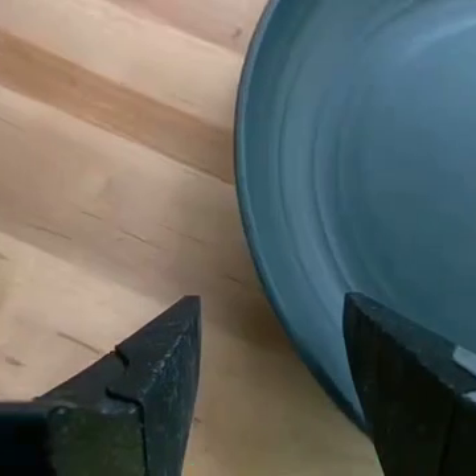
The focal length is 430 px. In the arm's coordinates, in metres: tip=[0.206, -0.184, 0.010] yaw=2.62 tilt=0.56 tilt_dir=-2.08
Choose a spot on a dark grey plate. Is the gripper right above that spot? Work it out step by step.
Dark grey plate: at (464, 173)
Spot straight below the gripper: (274, 312)
Error right in the image ≈ 0.064 m
Error up in the image ≈ 0.045 m
Image right, in the arm's axes = (cos(yaw), sin(yaw)) = (cos(2.62), sin(2.62)) = (-0.867, 0.498)
Image up, in the arm's axes = (-sin(yaw), cos(yaw)) = (-0.498, -0.867)
Move = error right · image right + error up · image up = 0.064 · (-0.867, 0.498) + 0.045 · (-0.498, -0.867) = (-0.078, -0.007) m
Target = tip + move = (0.206, -0.184) + (-0.078, -0.007) = (0.128, -0.191) m
Length of the move = √((-0.078)² + (-0.007)²) = 0.078 m
Lined up (within 0.02 m)? 0.078 ≥ 0.02, so no
